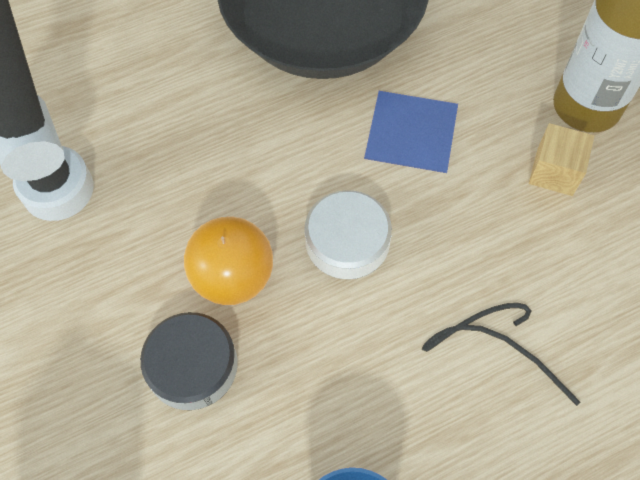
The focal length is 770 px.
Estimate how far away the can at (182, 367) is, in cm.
68.1
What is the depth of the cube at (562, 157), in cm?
78.2
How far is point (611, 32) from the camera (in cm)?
70.8
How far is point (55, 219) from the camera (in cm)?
78.7
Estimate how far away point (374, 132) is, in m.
0.834
